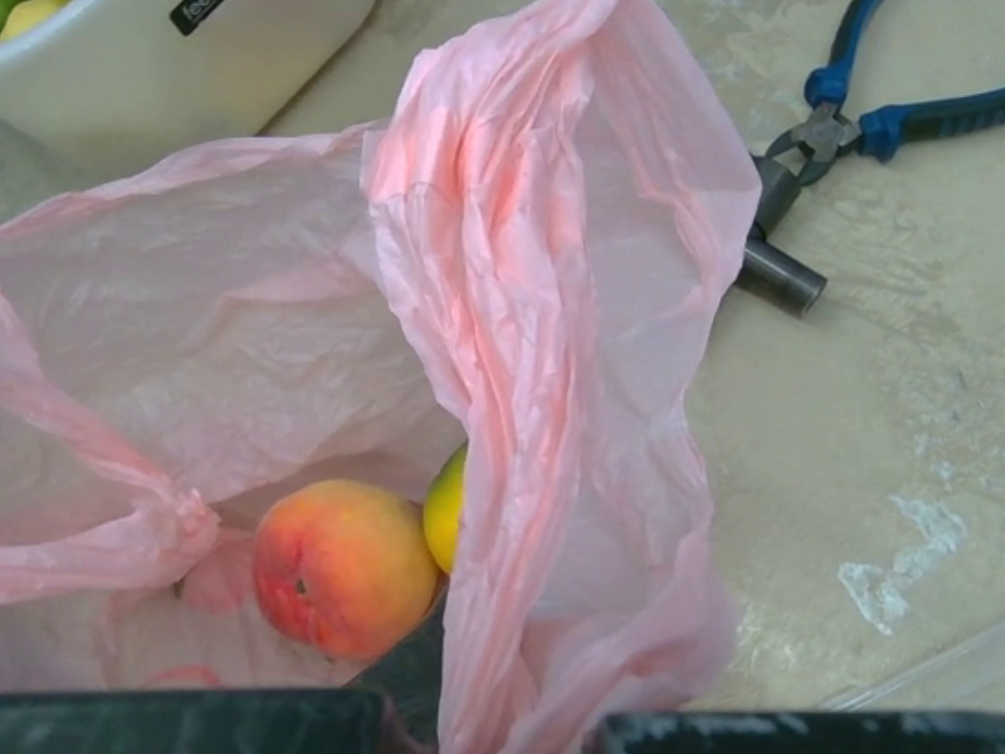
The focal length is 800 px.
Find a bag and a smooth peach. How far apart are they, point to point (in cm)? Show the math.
Bag: at (250, 323), depth: about 30.3 cm
Smooth peach: at (347, 575), depth: about 31.7 cm
Gap in the image plane: about 10.4 cm
Depth gap = 31.7 - 30.3 = 1.4 cm
Distance = sqrt(gap in the image plane^2 + depth gap^2) = sqrt(10.4^2 + 1.4^2) = 10.5 cm
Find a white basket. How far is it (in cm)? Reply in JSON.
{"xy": [120, 88], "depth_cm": 38.9}
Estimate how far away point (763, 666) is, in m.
0.334
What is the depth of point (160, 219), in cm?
27.2
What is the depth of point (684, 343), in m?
0.118
